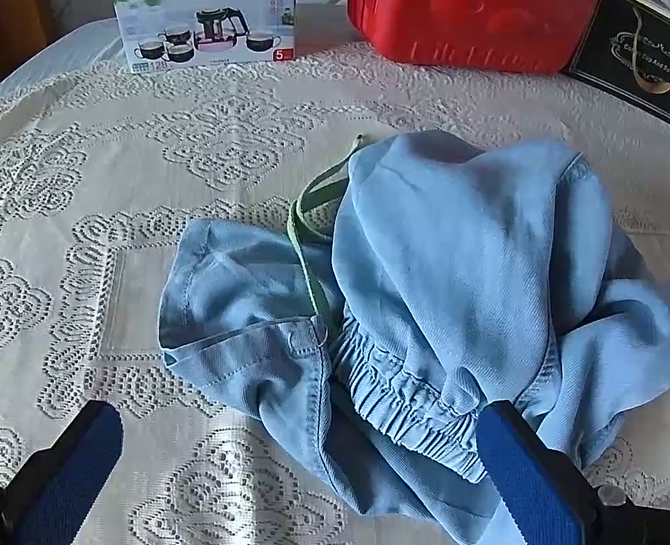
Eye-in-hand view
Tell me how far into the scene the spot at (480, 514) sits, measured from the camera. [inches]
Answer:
8.3 in.
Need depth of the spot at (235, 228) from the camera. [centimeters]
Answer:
30.0 cm.
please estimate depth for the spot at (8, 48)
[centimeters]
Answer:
52.2 cm.
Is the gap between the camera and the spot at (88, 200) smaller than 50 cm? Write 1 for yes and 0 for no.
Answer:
1
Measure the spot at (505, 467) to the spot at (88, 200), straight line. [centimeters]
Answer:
36.3 cm.
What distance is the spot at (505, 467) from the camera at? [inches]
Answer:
3.6 in.
